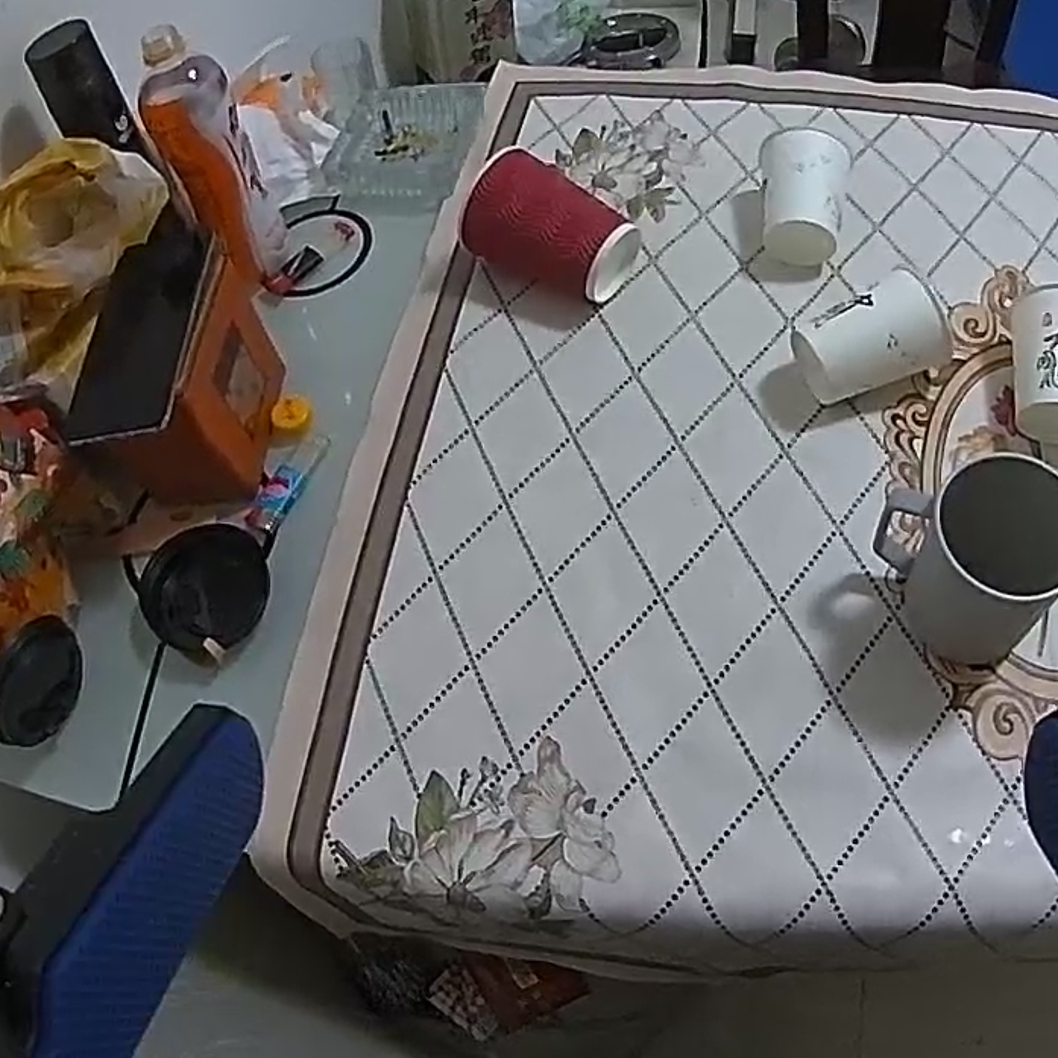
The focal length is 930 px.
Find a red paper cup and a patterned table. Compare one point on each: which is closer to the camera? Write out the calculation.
Red paper cup: at (545, 225), depth: about 62.0 cm
Patterned table: at (633, 624), depth: about 52.3 cm
Comparison: 52.3 < 62.0
Closer: patterned table
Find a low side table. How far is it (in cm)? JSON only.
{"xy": [337, 358], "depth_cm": 65.2}
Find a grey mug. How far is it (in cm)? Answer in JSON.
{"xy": [998, 556], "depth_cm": 45.9}
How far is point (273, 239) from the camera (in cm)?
67.4
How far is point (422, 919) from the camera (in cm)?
46.5
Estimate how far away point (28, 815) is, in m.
0.563
